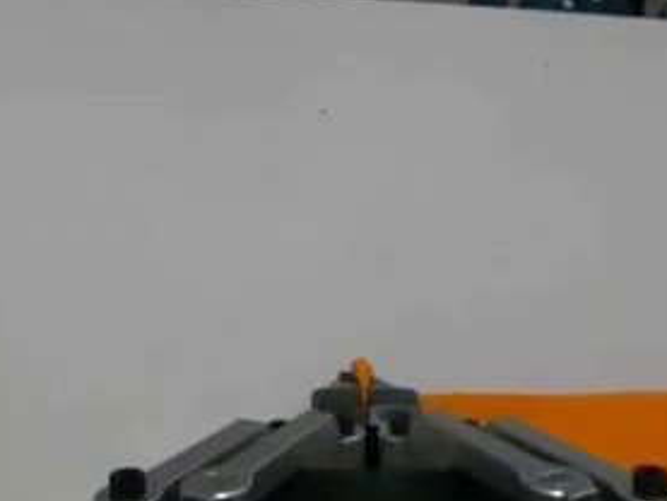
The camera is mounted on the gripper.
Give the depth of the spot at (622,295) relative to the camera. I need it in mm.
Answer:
I'd say 280 millimetres.
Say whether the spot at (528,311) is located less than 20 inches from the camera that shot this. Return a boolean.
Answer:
true
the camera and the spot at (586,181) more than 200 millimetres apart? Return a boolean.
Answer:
true
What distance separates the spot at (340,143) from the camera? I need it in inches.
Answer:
12.8 inches or so.
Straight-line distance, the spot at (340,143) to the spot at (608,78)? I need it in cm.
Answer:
Somewhere around 16.4 centimetres.
